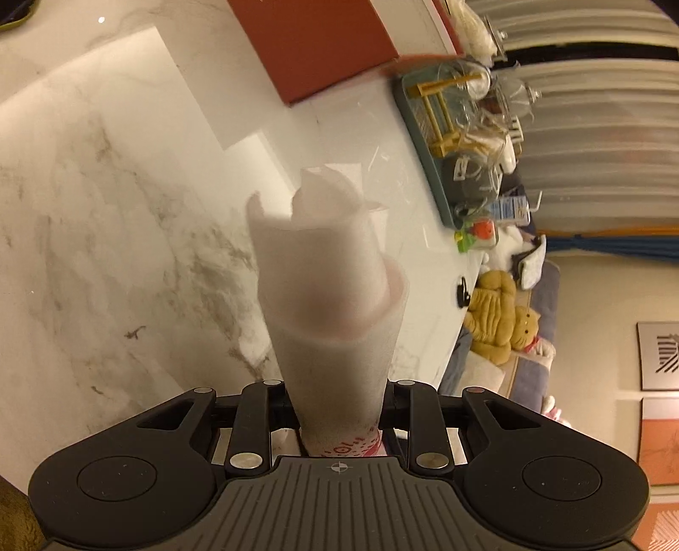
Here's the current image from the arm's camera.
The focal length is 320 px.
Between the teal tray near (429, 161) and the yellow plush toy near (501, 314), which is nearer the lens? the teal tray
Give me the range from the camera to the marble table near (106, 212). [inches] 4.8 inches
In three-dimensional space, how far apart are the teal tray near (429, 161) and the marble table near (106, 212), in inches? 15.3 inches
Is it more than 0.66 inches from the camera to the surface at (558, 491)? yes
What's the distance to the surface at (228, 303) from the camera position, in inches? 7.2 inches
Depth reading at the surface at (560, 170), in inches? 67.8 inches
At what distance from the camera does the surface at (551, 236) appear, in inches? 81.1 inches
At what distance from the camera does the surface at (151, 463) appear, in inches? 2.0 inches
